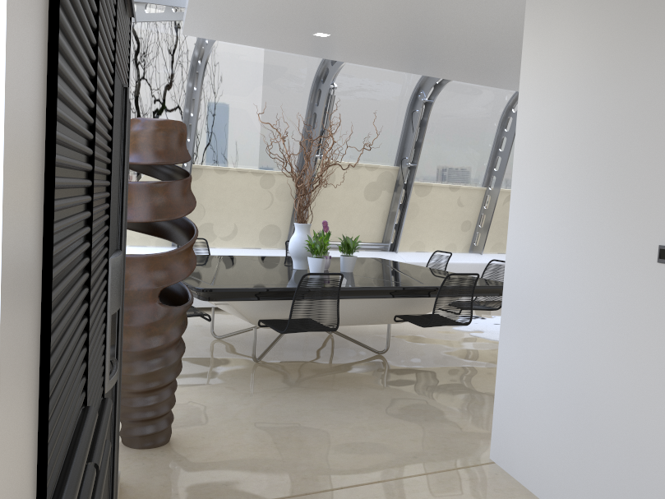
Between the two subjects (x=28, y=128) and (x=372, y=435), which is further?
(x=372, y=435)

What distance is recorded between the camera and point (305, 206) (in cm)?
688

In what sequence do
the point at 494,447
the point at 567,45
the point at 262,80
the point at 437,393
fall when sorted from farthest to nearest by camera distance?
the point at 262,80 → the point at 437,393 → the point at 494,447 → the point at 567,45

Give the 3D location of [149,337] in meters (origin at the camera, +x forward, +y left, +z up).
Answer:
(4.00, 0.99, -0.48)

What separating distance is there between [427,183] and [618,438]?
7.45 m

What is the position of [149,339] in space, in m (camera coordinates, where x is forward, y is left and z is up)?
(4.00, 0.99, -0.49)

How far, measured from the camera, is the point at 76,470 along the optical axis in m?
1.16

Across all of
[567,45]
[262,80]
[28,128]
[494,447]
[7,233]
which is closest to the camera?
[7,233]

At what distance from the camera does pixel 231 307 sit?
5.98m

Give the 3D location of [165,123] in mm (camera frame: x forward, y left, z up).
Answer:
(3966, 894, 675)

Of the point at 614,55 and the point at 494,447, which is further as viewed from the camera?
the point at 494,447

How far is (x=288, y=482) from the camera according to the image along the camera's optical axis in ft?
12.2

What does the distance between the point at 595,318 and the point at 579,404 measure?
0.42 metres

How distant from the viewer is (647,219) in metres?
2.94

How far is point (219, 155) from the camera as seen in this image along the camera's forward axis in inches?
350

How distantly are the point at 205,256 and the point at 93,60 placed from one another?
6.30m

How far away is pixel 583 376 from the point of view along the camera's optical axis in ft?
10.9

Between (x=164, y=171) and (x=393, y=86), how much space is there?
5.74 m

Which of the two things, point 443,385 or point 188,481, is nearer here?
point 188,481

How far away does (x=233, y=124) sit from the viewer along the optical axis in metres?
8.82

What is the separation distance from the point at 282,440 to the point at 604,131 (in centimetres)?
252

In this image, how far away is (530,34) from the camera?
3.96 m

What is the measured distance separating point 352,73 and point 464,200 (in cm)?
277
